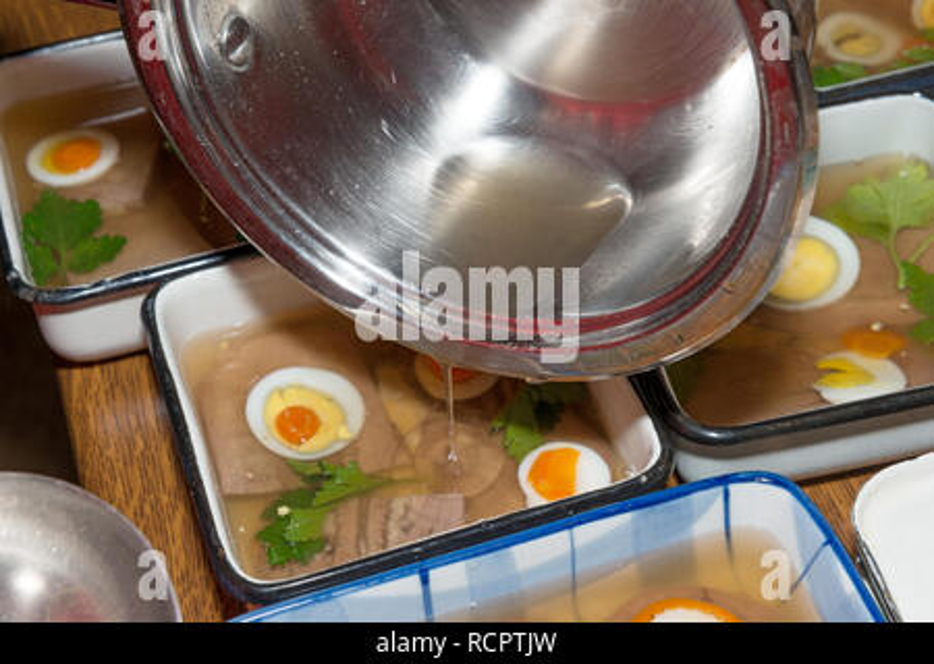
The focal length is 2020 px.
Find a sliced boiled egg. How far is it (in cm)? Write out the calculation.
Position in the image: (306, 411)
Edge pixels: (248, 409), (364, 416)
Apparent size = √((364 − 248)² + (416 − 409)²) = 116 px
Real size ≈ 4.2 cm
Distance = focal length × real size ÷ apparent size = 2020 × 4.2 ÷ 116 = 73.1 cm
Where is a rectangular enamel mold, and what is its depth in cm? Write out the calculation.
Position in the image: (289, 295)
Edge pixels: (156, 370), (658, 486)
Apparent size = √((658 − 156)² + (486 − 370)²) = 515 px
Real size ≈ 18.0 cm
Distance = focal length × real size ÷ apparent size = 2020 × 18.0 ÷ 515 = 70.6 cm
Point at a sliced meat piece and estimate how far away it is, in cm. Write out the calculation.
Position in the image: (411, 519)
Edge pixels: (366, 530), (463, 507)
Apparent size = √((463 − 366)² + (530 − 507)²) = 100 px
Real size ≈ 3.5 cm
Distance = focal length × real size ÷ apparent size = 2020 × 3.5 ÷ 100 = 70.7 cm
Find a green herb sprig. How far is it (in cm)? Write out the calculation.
Position in the image: (310, 509)
Edge pixels: (266, 559), (355, 463)
Apparent size = √((355 − 266)² + (559 − 463)²) = 131 px
Real size ≈ 4.5 cm
Distance = focal length × real size ÷ apparent size = 2020 × 4.5 ÷ 131 = 69.4 cm
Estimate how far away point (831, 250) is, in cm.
78.2
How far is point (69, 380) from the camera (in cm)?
73.7
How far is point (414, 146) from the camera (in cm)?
66.1
